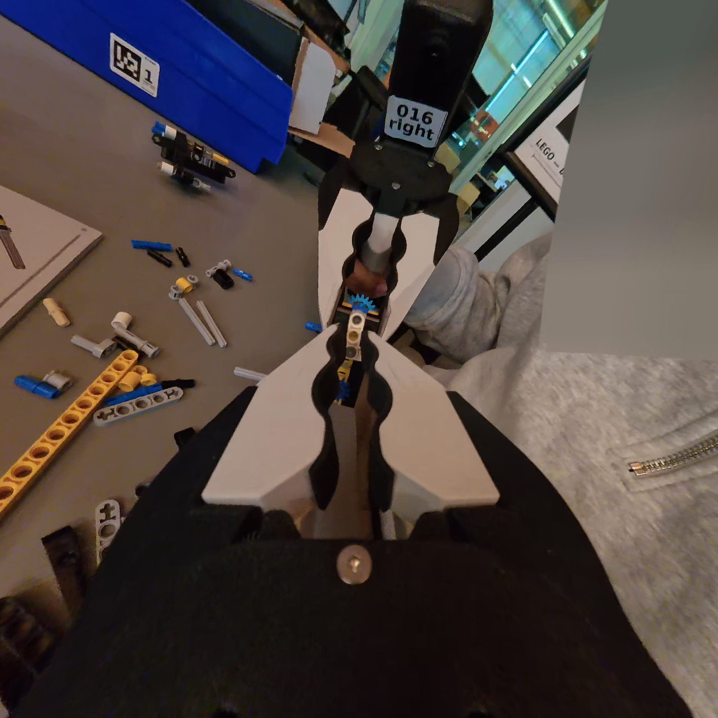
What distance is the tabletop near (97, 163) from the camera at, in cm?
approximately 23.7 cm
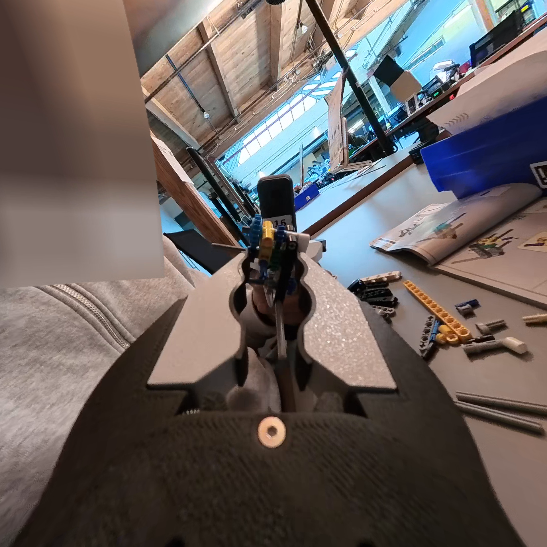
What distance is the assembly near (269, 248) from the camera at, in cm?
approximately 14.2 cm
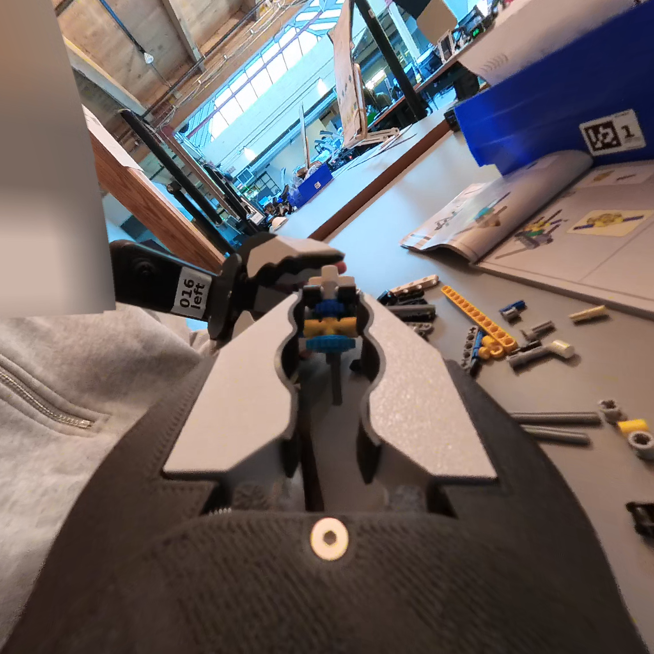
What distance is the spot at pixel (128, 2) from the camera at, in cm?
approximately 350.9 cm
